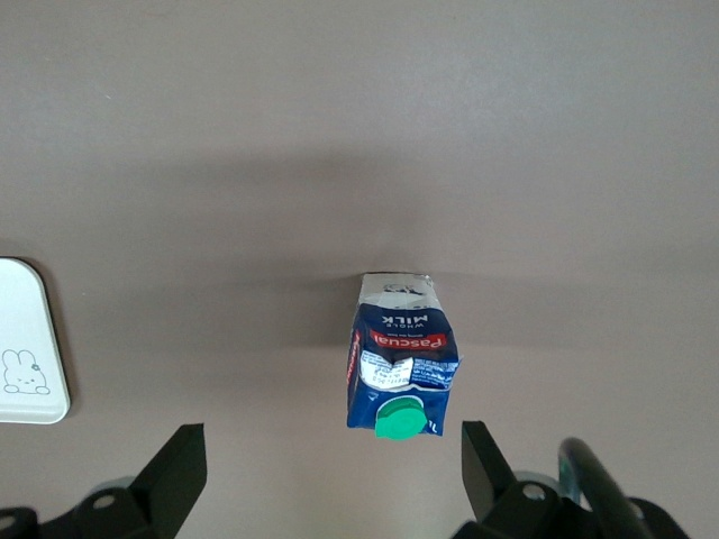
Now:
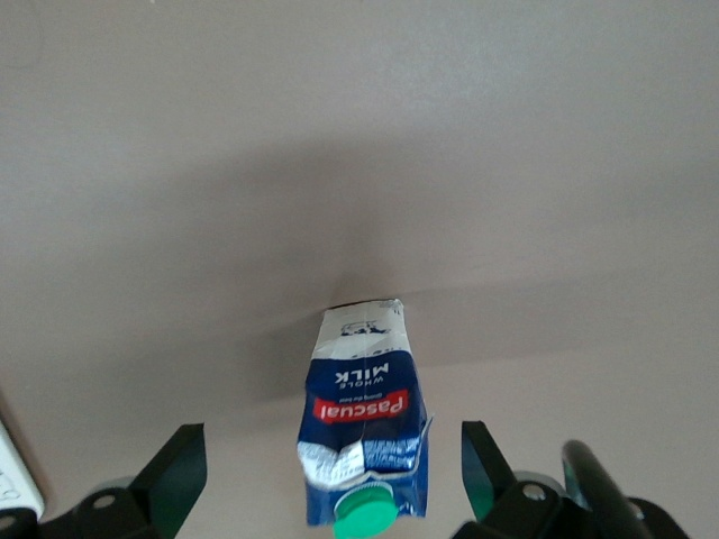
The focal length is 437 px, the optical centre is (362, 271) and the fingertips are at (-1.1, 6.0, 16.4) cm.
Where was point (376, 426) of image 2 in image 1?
[420, 353]
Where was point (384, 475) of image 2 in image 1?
[424, 388]
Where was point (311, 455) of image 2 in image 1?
[372, 361]
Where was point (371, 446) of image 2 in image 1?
[420, 362]
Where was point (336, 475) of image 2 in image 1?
[388, 380]
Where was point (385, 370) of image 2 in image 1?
[425, 319]
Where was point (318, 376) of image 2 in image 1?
[368, 315]
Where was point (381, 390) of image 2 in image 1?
[422, 332]
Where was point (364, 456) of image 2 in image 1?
[412, 370]
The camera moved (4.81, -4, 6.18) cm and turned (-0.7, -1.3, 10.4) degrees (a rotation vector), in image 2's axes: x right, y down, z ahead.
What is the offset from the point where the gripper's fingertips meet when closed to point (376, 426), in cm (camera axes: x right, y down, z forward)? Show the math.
Same point in image 1: (420, 353)
Lens distortion: small
With the camera's turn undone = (420, 353) rotated by (0.7, 1.3, -10.4) degrees = (443, 335)
Parallax in y = 335 - 426 = -91 px
Pixels from centre = 335 - 271 = 64 px
Depth = (focal length * move down - pixels from centre * move ahead) / parallax = (437 * (-4) - 64 * 6.18) / (-91) = (-1748 - 395.52) / (-91) = -2143.52 / (-91) = 23.6 cm
Right of the camera = (x - centre x) * depth / focal length = (376 - 362) * 23.6 / 437 = 0.8 cm
Down from the camera = (y - centre y) * depth / focal length = (426 - 271) * 23.6 / 437 = 8.4 cm
Offset = (right, down, depth) - fingertips = (0.8, 8.4, 23.6) - (-1.1, 6.0, 16.4) = (1.9, 2.4, 7.2) cm
Between the fingers? no
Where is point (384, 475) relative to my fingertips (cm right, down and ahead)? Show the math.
Same point in image 1: (424, 388)
Lens distortion: small
With the camera's turn undone = (424, 388) rotated by (0.7, 1.3, -10.4) degrees = (454, 369)
Parallax in y = 369 - 475 = -106 px
Pixels from centre = 369 - 271 = 98 px
Depth = (focal length * move down - pixels from centre * move ahead) / parallax = (437 * (-4) - 98 * 6.18) / (-106) = (-1748 - 605.64) / (-106) = -2353.64 / (-106) = 22.2 cm
Right of the camera = (x - centre x) * depth / focal length = (384 - 362) * 22.2 / 437 = 1.1 cm
Down from the camera = (y - centre y) * depth / focal length = (475 - 271) * 22.2 / 437 = 10.4 cm
Offset = (right, down, depth) - fingertips = (1.1, 10.4, 22.2) - (-1.1, 6.0, 16.4) = (2.2, 4.4, 5.8) cm
Between the fingers? no
